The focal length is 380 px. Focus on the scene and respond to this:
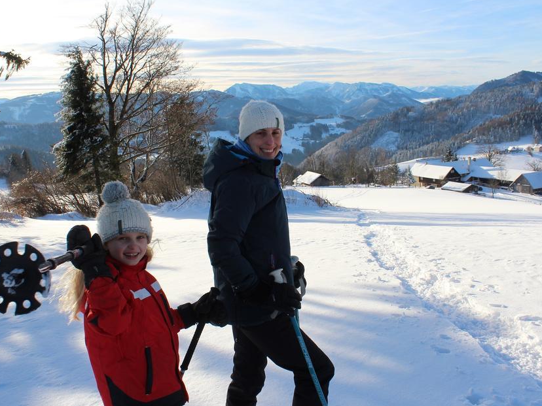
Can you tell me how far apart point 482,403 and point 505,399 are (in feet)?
0.53

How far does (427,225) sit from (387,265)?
530 centimetres

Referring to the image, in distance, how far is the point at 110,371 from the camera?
154 centimetres

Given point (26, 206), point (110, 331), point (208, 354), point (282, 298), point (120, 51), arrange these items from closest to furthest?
point (110, 331)
point (282, 298)
point (208, 354)
point (26, 206)
point (120, 51)

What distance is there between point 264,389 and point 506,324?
237 cm

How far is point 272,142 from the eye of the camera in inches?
79.2

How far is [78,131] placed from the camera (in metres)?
17.2

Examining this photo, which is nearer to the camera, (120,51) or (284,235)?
(284,235)

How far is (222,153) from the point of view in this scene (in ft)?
6.13

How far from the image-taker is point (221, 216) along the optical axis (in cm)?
174

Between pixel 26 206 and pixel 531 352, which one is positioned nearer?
pixel 531 352

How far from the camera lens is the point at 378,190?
115ft

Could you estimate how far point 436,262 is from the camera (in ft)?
19.3

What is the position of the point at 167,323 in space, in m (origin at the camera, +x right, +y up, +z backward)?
(-0.48, -0.56, -1.73)

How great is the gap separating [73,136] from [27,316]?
610 inches

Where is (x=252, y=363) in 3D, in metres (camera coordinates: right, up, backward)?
(-0.10, -0.87, -2.04)

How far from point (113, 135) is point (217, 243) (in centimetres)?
1910

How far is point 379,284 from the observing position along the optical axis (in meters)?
4.70

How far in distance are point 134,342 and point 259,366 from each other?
2.54 ft

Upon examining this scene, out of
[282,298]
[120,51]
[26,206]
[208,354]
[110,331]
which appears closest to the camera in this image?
[110,331]

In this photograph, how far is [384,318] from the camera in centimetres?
360

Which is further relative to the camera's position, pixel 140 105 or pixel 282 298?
pixel 140 105

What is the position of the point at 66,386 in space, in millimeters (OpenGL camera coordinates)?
(-1391, -1250, -2524)
